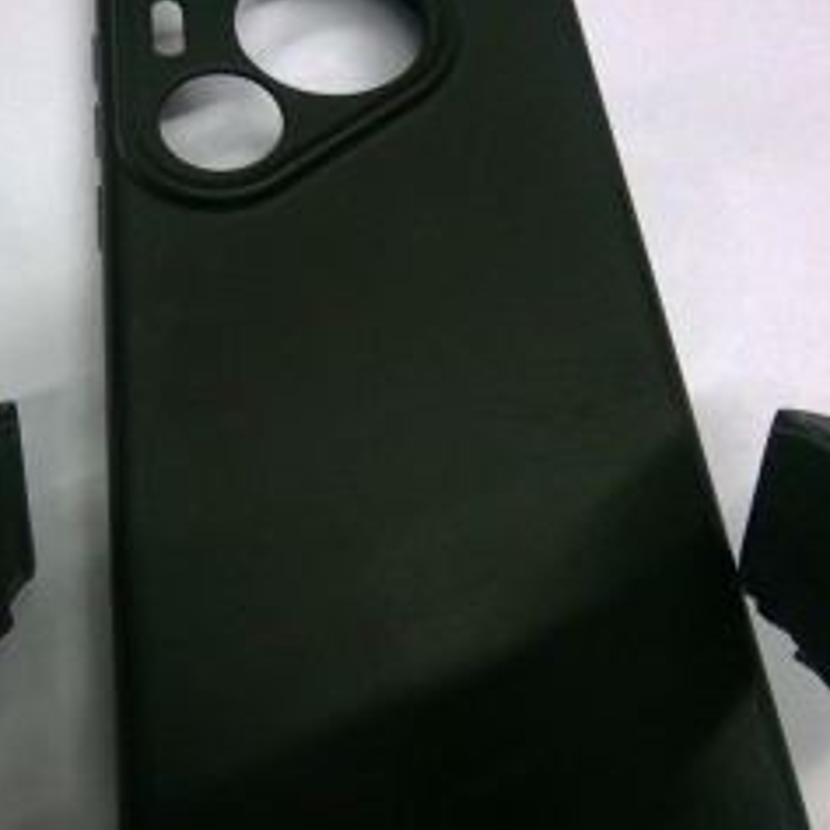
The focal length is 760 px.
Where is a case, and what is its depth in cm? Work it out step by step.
Pixel: (415, 446)
Opposite edges: (112, 420), (689, 402)
Size in the image = sqrt((689 - 112)**2 + (420 - 402)**2) = 577 px
Actual size ~ 6.9 cm
Distance from the camera = focal length * actual size / size in the image = 760 * 6.9 / 577 = 9.1 cm
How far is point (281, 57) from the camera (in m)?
0.124
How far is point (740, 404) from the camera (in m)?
0.112
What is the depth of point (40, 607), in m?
0.094
